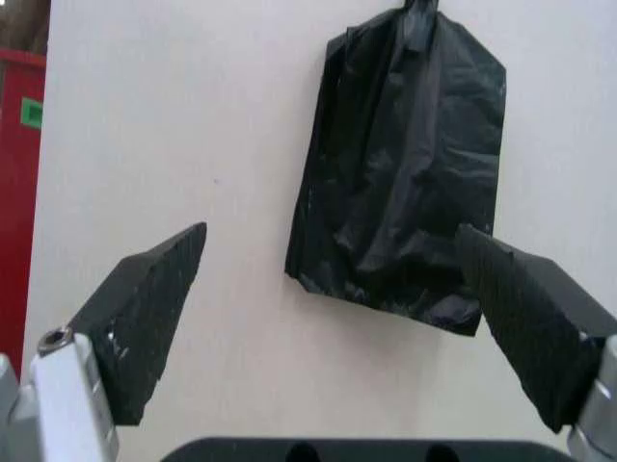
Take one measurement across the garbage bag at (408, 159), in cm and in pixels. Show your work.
Physical size ≈ 27.4 cm
Endpoints: (311, 142), (497, 175)
Apparent size = √((497 − 311)² + (175 − 142)²) = 189 px
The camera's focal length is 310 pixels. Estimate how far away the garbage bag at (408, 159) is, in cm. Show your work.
Distance from the camera = focal length × physical size / apparent size = 310 × 27.4 / 189 = 44.9 cm
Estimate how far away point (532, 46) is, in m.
0.534
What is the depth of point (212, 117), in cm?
51.1
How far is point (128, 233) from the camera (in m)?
0.522
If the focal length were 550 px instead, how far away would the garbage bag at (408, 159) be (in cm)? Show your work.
Distance from the camera = focal length × physical size / apparent size = 550 × 27.4 / 189 = 79.7 cm
